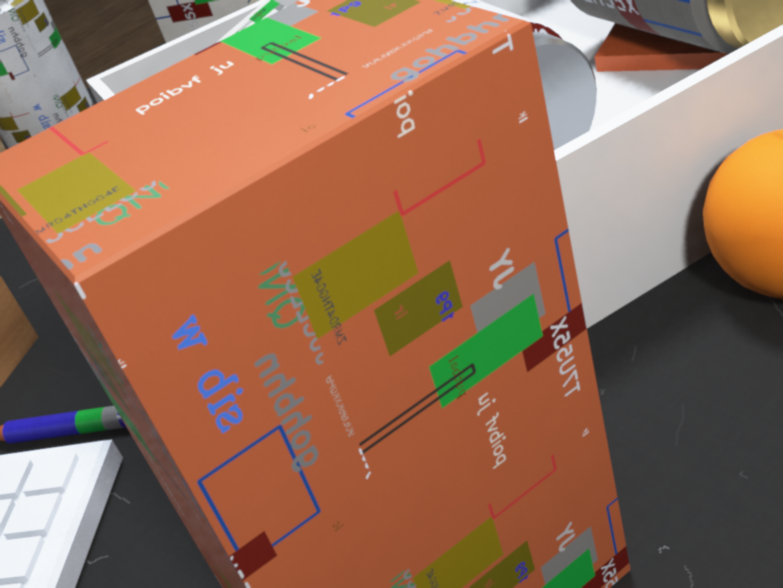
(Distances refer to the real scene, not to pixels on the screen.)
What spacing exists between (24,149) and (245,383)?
0.068 meters

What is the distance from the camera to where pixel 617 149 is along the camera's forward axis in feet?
1.124

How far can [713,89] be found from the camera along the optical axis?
1.157 ft

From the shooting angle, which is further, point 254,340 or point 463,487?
point 463,487

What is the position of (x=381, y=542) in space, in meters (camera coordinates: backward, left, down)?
(-0.221, 0.002, 0.055)

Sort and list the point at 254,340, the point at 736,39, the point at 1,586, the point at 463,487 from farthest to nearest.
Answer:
the point at 736,39
the point at 1,586
the point at 463,487
the point at 254,340

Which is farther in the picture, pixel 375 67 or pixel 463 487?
pixel 463 487

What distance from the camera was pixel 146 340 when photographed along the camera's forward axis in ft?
0.546

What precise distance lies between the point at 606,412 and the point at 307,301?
0.185m

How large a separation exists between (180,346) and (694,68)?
39.9 centimetres

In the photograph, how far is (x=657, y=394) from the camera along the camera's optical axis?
1.116 ft

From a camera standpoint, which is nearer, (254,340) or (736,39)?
(254,340)

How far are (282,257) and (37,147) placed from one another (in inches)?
2.42

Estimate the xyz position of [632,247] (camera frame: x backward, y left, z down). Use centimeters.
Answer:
(-36.8, -8.9, -1.7)

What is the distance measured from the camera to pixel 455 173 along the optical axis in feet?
0.628

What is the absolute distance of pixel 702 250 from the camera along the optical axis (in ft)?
1.275

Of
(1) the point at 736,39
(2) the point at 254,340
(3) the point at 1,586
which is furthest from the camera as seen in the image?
(1) the point at 736,39

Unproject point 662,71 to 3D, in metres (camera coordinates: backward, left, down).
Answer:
(-0.507, -0.139, -0.114)

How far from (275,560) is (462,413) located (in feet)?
0.167

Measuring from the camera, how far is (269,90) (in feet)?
0.631

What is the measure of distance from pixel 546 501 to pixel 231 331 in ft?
0.366

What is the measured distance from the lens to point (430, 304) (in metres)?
0.201

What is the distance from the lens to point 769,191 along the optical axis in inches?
12.90
